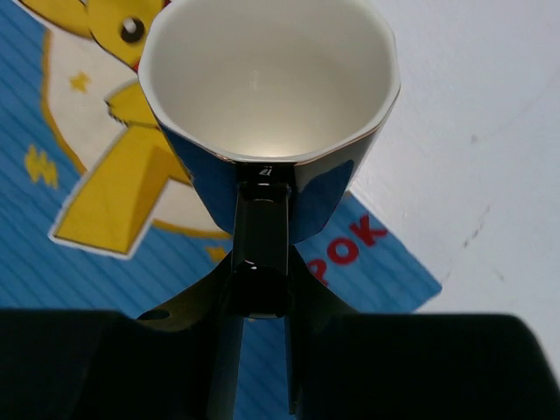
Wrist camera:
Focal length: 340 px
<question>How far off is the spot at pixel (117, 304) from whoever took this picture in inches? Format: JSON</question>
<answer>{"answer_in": 9.4}</answer>
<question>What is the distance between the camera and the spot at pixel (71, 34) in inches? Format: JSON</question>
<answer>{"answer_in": 9.6}</answer>
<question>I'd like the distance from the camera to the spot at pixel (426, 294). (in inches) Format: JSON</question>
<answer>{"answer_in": 8.9}</answer>
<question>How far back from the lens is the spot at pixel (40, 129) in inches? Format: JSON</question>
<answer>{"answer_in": 9.6}</answer>
